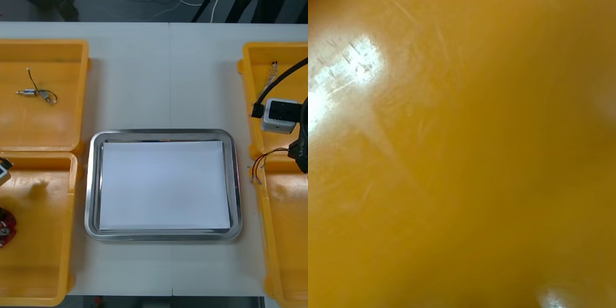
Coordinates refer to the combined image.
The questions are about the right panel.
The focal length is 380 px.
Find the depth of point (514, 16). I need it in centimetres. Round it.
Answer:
About 9 centimetres.
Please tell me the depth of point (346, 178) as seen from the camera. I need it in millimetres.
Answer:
About 92 millimetres.
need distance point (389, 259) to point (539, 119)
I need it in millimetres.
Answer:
About 52 millimetres.
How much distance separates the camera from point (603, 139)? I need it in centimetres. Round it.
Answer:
About 10 centimetres.
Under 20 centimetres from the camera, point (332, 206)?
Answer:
Yes.
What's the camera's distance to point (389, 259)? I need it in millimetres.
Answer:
About 96 millimetres.
